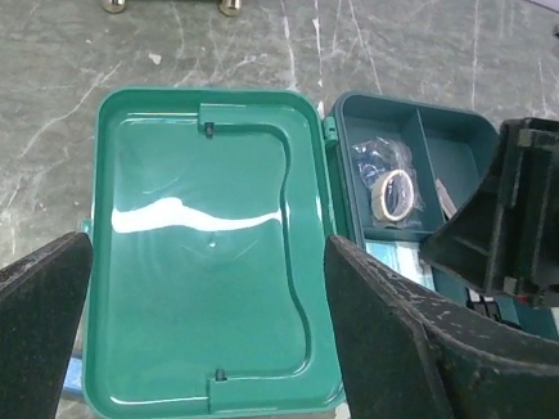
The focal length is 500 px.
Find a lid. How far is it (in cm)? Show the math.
Pixel: (208, 321)
Endpoints: (197, 91), (214, 417)
Span in the image = sqrt((214 - 197)^2 + (417 - 91)^2) = 326 px
Physical span: about 21.6 cm
Depth = focal length * physical span / span in the image = 500 * 21.6 / 326 = 33.1 cm
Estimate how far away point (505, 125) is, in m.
0.276
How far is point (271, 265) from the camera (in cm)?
33.7
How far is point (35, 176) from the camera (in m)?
0.398
